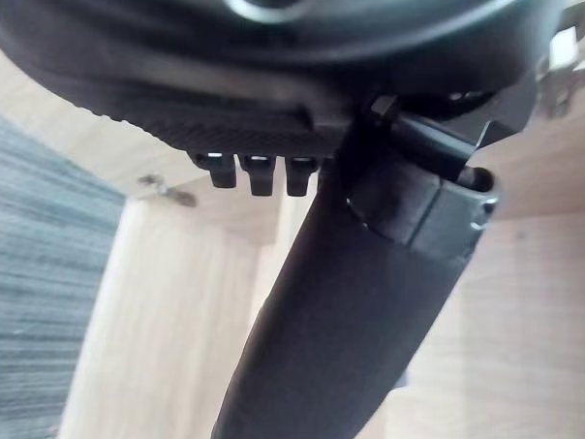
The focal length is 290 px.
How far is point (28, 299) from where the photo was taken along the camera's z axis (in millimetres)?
506

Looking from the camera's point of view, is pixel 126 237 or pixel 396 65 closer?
pixel 396 65

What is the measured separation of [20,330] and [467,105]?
69.0 cm

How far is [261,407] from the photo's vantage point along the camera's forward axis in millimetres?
60

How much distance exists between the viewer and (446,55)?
41 mm

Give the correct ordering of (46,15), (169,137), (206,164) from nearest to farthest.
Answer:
(46,15), (169,137), (206,164)

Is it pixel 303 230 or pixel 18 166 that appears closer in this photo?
pixel 303 230

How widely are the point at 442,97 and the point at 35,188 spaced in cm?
68.7

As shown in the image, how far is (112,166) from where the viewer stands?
0.518 m

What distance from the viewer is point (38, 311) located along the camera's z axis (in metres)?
0.513

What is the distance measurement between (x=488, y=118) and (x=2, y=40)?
77 mm

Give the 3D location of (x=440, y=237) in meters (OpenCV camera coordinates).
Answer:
(0.024, 0.003, 0.047)

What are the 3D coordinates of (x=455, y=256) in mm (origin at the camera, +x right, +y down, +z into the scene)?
(27, 6, 47)

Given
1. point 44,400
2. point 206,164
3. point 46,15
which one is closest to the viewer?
point 46,15

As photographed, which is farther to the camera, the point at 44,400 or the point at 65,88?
the point at 44,400

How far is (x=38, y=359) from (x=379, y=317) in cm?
68.2

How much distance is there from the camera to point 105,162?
1.690 feet

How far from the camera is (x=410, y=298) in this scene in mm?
49

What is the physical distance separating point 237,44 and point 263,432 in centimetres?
7.4

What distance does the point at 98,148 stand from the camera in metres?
0.483

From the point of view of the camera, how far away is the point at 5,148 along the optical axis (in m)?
0.512

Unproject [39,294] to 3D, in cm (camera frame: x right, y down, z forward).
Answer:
(-44.5, 13.2, 51.8)

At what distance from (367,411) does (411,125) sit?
5.6cm
